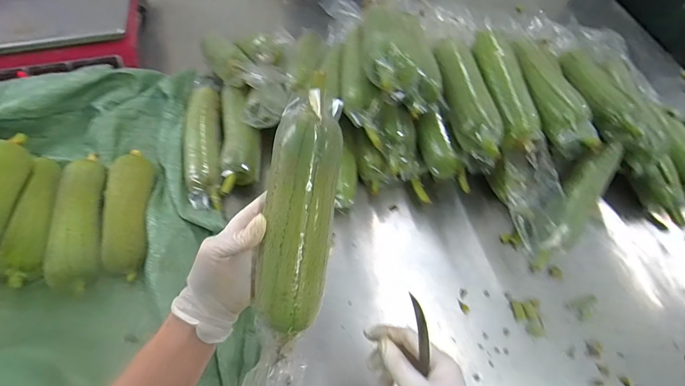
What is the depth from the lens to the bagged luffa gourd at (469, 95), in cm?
55.0
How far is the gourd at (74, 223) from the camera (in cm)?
55.7
